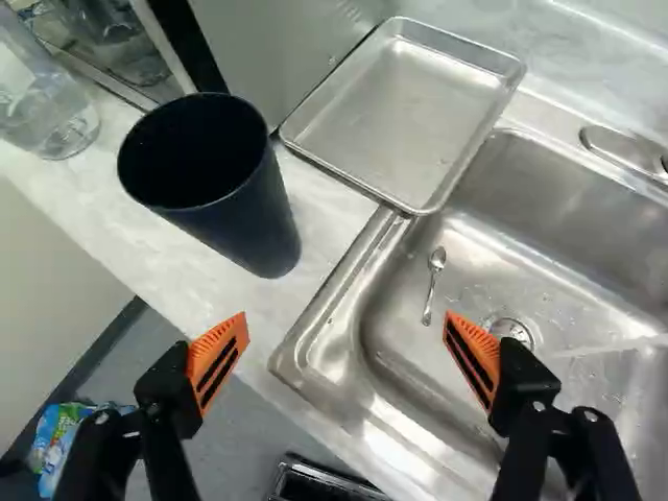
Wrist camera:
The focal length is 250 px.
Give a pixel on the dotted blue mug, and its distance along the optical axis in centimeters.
I can't spot any dotted blue mug.
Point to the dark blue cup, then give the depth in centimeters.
<256, 224>, 16.4 centimetres
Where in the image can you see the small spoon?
<433, 285>
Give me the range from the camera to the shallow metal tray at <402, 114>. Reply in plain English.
34.3 centimetres from the camera.
